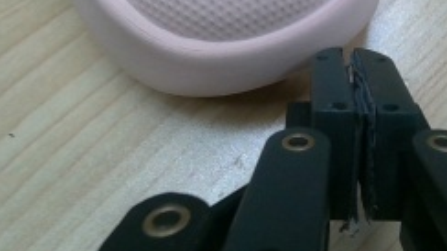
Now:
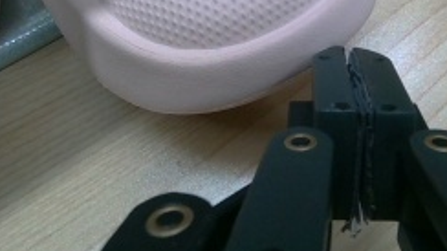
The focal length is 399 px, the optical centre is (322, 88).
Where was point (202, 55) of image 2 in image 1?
moved
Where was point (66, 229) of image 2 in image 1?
[29, 10]
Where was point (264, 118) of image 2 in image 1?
out of view
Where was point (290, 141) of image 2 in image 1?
on the gripper
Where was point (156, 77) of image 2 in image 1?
moved
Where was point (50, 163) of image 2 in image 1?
out of view
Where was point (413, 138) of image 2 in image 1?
on the gripper
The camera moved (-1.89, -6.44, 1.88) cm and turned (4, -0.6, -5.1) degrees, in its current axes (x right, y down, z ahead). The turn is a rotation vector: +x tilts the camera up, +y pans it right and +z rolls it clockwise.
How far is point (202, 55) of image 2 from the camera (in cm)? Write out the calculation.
Match in image 1: it moved, so can't triangulate
Depth ≈ 8.6 cm
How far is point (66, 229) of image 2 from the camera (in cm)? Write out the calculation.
Match in image 1: (29, 10)
Lens distortion: small
Without the rotation = (29, 10) rotated by (-4, 0.6, 5.1) degrees = (46, 14)
Shift in y = 14 - 229 = -215 px
Pixels from centre = 14 - 88 = -74 px
Depth = (focal length × move down - pixels from centre × move ahead) / shift = (399 × (-6.44) - (-74) × 1.88) / (-215) = (-2569.56 - (-139.12)) / (-215) = -2430.44 / (-215) = 11.3 cm
